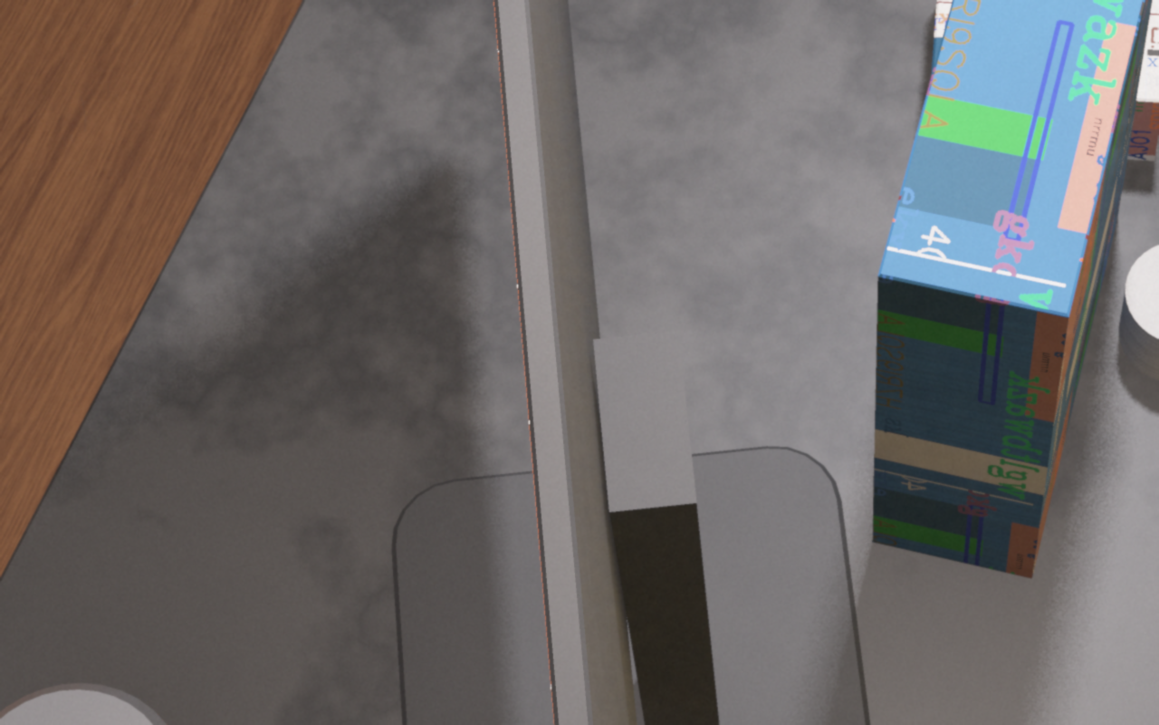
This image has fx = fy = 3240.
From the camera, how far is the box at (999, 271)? Estimated at 101.4 cm.
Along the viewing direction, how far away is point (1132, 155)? The depth is 127.1 cm.
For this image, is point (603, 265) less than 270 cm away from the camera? Yep
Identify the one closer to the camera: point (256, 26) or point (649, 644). Point (649, 644) is closer to the camera.
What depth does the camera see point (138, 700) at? 117.3 cm or so.
